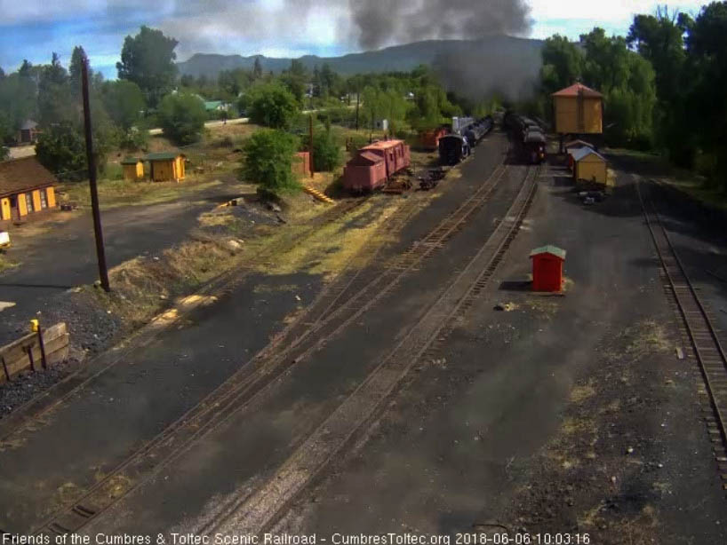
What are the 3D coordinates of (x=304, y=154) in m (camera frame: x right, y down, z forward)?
(-3.77, -7.58, 46.53)

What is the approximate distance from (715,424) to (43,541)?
36.5 feet

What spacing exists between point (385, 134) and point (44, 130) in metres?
33.0

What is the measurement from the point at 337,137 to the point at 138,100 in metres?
25.9

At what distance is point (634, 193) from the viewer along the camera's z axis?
1534 inches

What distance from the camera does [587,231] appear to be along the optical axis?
29953 mm

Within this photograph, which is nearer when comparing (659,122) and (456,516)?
(456,516)

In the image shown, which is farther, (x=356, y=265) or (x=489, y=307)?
(x=356, y=265)

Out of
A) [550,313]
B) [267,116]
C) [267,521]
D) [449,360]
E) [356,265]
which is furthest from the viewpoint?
[267,116]

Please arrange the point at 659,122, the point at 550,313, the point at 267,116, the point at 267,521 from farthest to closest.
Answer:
the point at 267,116 > the point at 659,122 > the point at 550,313 > the point at 267,521

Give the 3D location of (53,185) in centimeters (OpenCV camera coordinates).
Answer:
(-1454, -407, 3419)

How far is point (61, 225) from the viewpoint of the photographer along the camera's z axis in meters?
31.3

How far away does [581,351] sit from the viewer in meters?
16.9

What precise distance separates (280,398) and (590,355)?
7167 mm

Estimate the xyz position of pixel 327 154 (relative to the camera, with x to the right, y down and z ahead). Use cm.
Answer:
(-241, -794, 4878)

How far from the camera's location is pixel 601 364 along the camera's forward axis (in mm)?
16125

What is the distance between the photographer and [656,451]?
12141 mm

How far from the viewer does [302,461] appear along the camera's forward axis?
12.3m

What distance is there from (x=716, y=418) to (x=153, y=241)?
20298 millimetres

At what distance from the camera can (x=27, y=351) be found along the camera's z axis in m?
16.2

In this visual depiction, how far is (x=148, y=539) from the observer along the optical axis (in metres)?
10.2

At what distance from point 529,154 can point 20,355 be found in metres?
41.2

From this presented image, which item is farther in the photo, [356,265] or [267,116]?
[267,116]
